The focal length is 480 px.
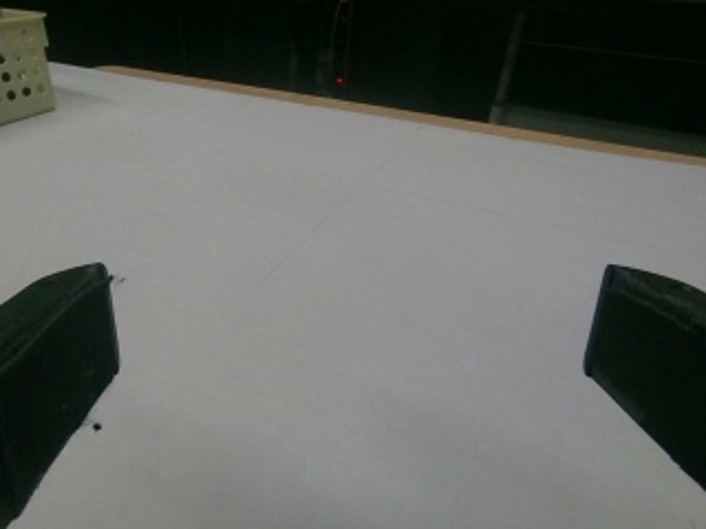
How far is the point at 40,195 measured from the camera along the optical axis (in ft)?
0.961

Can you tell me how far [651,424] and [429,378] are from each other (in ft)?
0.374

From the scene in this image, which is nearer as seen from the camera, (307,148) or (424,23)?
(307,148)

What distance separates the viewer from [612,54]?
4.845 ft

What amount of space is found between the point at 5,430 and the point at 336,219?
0.237 m

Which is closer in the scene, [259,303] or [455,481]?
[455,481]

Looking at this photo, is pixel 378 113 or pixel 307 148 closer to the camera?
pixel 307 148

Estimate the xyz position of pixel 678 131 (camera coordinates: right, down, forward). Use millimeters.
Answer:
(977, -404, 1530)

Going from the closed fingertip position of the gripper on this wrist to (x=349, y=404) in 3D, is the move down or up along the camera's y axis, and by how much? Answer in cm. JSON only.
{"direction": "down", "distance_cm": 4.4}

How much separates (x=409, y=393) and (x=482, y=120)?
63.94 inches

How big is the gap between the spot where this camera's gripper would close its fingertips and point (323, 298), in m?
0.112

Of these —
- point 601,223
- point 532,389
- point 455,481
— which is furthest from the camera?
point 601,223

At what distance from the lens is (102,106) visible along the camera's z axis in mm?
456

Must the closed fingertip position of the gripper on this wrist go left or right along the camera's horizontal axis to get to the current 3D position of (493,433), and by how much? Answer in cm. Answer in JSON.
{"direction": "right", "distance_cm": 4.9}

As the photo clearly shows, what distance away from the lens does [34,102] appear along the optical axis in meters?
0.419

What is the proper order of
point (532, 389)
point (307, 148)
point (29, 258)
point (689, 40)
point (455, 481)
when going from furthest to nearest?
point (689, 40) → point (307, 148) → point (29, 258) → point (532, 389) → point (455, 481)

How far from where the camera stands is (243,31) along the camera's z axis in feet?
4.810

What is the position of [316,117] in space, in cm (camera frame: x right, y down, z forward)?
(-3.5, -14.0, 45.4)

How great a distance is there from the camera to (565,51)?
1504mm

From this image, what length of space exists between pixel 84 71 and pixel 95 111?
0.189 m

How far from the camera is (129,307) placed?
20.9 cm

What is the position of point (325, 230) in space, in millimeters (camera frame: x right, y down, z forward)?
(-16, -20, 277)

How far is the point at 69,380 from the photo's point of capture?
0.074 meters

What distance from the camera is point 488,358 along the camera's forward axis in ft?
0.654

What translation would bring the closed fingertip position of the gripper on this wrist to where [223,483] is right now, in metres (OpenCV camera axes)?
(-0.038, 0.061, 0.031)

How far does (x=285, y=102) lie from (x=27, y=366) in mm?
468

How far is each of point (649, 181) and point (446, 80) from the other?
1.351 m
